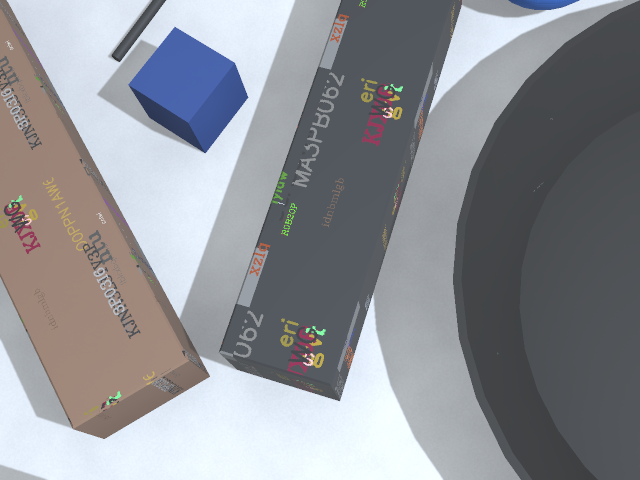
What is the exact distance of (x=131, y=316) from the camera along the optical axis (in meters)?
0.343

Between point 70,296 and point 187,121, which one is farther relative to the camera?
point 187,121

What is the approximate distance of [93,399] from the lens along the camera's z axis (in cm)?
33.5

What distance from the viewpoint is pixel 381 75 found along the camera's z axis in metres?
0.361

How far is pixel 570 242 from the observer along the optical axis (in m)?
0.368

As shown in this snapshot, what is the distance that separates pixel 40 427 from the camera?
37.1 cm

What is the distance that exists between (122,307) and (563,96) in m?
0.185

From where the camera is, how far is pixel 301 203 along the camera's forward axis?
0.348m

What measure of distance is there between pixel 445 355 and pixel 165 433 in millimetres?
113

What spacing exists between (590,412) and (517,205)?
82 millimetres

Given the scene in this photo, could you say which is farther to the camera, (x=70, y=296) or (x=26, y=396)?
(x=26, y=396)

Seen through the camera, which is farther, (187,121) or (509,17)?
(509,17)

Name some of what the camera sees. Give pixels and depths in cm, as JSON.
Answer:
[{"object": "block", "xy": [189, 89], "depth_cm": 37.5}]

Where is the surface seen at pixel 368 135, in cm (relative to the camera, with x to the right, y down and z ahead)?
(1.8, -4.0, 35.4)

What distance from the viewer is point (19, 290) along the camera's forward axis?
35.0 cm

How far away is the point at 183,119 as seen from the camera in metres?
0.371

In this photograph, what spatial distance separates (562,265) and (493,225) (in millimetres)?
39

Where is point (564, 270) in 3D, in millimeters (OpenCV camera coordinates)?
(95, 12, 365)
